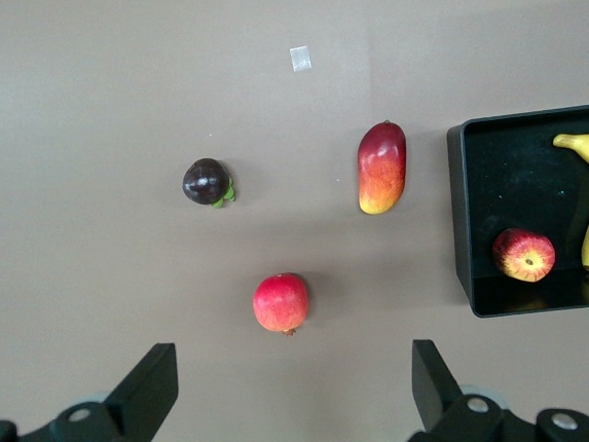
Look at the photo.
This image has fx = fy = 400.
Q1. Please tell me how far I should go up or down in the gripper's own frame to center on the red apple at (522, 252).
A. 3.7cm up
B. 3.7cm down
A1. B

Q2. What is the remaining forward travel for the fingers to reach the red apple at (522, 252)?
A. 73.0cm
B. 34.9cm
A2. B

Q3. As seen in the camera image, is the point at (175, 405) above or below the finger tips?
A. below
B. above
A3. A

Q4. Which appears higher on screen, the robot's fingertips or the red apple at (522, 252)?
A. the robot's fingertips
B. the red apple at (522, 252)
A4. B

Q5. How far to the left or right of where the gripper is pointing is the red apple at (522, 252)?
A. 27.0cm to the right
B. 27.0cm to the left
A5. A

